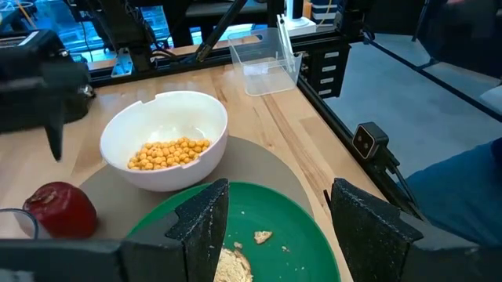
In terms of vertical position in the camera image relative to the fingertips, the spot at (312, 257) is further down.
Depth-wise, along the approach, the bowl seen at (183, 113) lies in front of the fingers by 33.9 centimetres.
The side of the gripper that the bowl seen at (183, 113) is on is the left.
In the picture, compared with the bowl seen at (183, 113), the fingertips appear lower.
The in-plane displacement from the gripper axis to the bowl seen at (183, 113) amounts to 13.3 centimetres to the left and 4.7 centimetres down.
